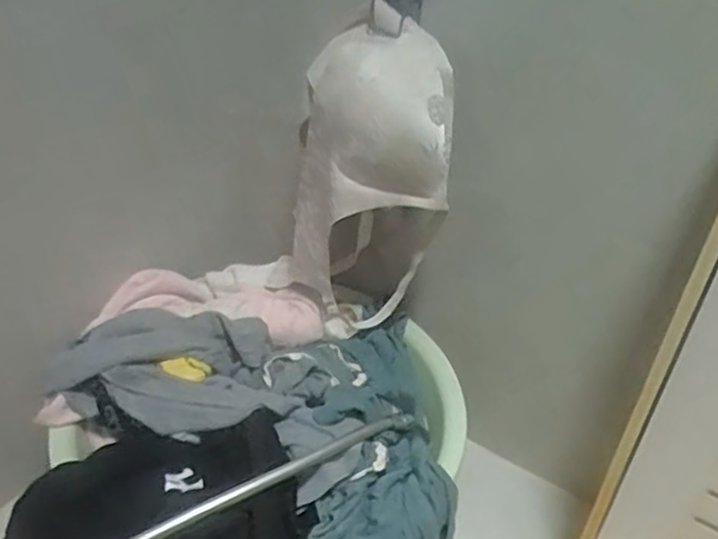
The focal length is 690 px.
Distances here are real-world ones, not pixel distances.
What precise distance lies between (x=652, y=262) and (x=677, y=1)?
29.3 cm

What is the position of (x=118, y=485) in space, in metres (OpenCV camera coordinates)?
(-0.225, 0.202, 0.653)

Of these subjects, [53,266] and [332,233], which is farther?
[53,266]

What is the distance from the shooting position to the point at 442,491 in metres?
0.716

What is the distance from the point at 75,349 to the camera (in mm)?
789

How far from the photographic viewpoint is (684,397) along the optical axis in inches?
24.10

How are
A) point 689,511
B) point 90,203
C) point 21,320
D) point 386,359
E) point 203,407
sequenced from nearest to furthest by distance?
1. point 689,511
2. point 203,407
3. point 386,359
4. point 90,203
5. point 21,320

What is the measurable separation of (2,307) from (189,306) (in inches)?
16.65

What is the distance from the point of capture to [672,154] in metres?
0.731

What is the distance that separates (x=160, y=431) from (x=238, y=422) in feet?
0.271

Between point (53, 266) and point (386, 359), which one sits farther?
point (53, 266)

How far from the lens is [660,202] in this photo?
758mm

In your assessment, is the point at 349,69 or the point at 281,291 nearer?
the point at 349,69

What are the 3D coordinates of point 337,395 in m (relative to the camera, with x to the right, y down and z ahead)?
(-0.025, 0.145, 0.799)

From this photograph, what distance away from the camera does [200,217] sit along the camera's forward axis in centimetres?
112.2

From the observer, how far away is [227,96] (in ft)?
2.985

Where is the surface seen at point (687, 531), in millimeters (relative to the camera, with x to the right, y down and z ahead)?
(326, 260, 677)

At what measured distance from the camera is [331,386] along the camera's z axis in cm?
82.4

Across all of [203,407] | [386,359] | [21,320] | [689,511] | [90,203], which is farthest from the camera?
[21,320]

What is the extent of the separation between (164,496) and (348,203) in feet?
1.123

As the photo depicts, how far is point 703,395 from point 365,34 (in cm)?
49.9

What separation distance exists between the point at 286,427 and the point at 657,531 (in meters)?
0.403

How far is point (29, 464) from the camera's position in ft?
2.749
